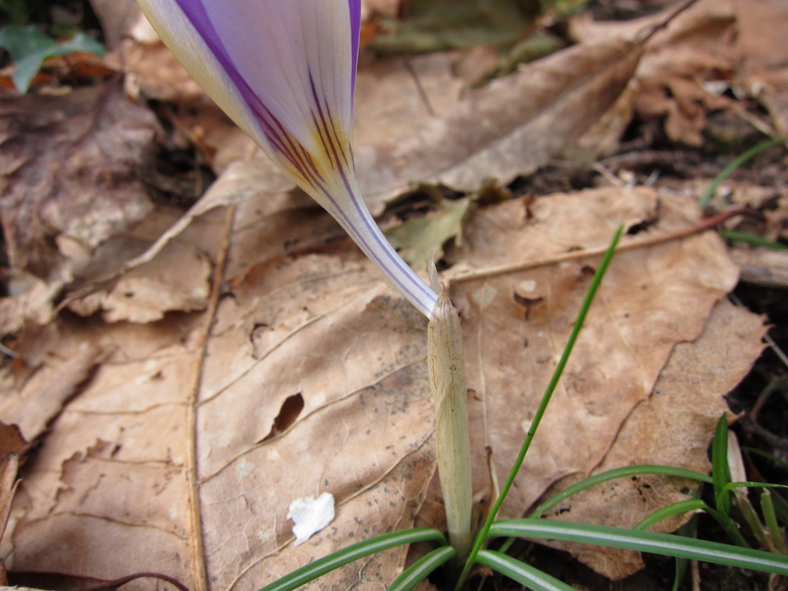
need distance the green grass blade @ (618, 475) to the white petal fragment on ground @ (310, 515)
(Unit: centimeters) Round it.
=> 5 cm.
